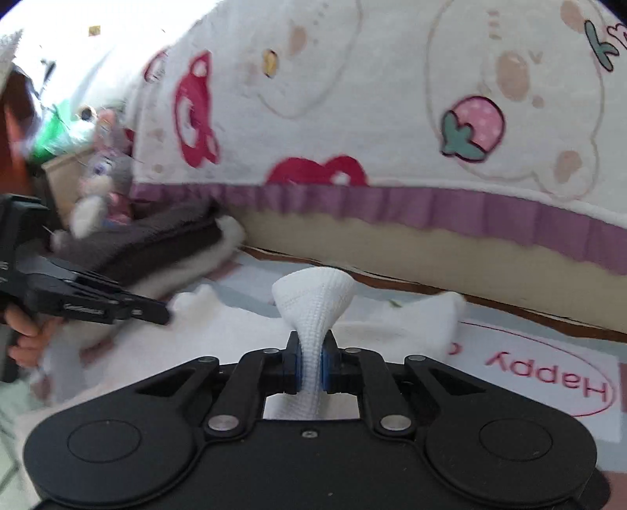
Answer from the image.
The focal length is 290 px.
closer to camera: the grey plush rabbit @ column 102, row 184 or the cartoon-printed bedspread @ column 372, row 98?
the cartoon-printed bedspread
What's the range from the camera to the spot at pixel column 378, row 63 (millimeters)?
244 mm
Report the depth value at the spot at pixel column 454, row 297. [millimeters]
248 mm
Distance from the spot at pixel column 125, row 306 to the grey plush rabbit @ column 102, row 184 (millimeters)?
616 mm
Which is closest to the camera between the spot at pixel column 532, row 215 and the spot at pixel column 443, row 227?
the spot at pixel column 532, row 215
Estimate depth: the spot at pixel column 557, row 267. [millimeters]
215 mm
